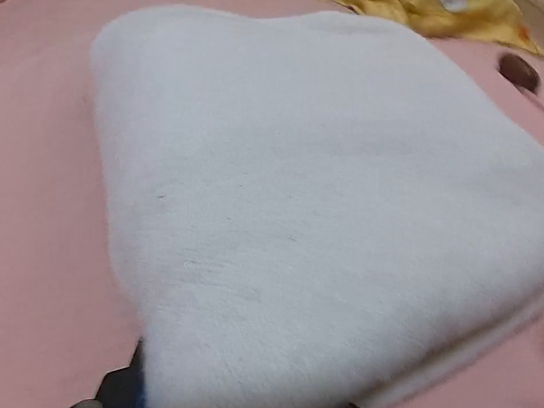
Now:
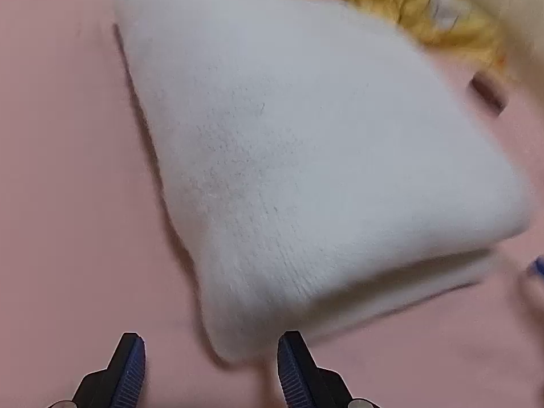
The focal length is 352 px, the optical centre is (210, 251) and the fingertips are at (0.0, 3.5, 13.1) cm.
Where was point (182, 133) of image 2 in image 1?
[138, 215]
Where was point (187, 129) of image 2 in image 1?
[144, 209]
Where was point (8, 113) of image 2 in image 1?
[1, 206]
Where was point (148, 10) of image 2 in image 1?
[110, 74]
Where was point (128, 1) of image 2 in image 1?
[95, 68]
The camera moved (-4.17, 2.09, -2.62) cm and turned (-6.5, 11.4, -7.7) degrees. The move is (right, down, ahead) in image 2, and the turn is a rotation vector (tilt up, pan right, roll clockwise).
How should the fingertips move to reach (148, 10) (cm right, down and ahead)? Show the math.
Match in image 1: (110, 74)
Lens distortion: large, but it mostly cancels out here
Corrected for the turn = (110, 74) rotated by (6.5, -11.4, 7.7) degrees = (50, -15)
Parallax in x = 50 - 148 = -98 px
Pixels from centre = 50 - 210 = -160 px
Depth = (focal length · move right - pixels from centre · move ahead) / parallax = (352 · (-4.17) - (-160) · (-2.62)) / (-98) = (-1467.84 - 419.2) / (-98) = -1887.04 / (-98) = 19.3 cm
Right of the camera ≈ -4.1 cm
Down from the camera ≈ -16.2 cm
Offset = (right, down, depth) - fingertips = (-4.1, -16.2, 19.3) - (0.0, 3.5, 13.1) = (-4.1, -19.7, 6.2) cm
Is that point where the fingertips would close? no
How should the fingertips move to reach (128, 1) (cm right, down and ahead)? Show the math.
Match in image 1: (95, 68)
Lens distortion: large, but it mostly cancels out here
Corrected for the turn = (95, 68) rotated by (6.5, -11.4, 7.7) degrees = (33, -27)
Parallax in x = 33 - 128 = -95 px
Pixels from centre = 33 - 210 = -177 px
Depth = (focal length · move right - pixels from centre · move ahead) / parallax = (352 · (-4.17) - (-177) · (-2.62)) / (-95) = (-1467.84 - 463.74) / (-95) = -1931.58 / (-95) = 20.3 cm
Right of the camera ≈ -5.9 cm
Down from the camera ≈ -18.1 cm
Offset = (right, down, depth) - fingertips = (-5.9, -18.1, 20.3) - (0.0, 3.5, 13.1) = (-5.9, -21.6, 7.2) cm
Is that point where the fingertips would close? no
